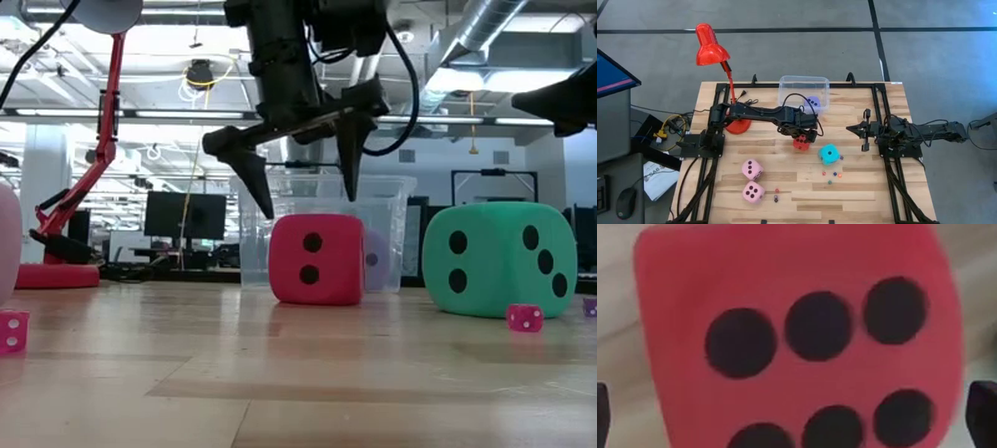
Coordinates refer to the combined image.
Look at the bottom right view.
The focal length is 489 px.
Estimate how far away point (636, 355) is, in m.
0.187
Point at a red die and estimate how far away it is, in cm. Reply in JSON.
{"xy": [796, 351], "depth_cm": 11.2}
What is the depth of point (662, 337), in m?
0.110
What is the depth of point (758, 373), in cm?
11.2
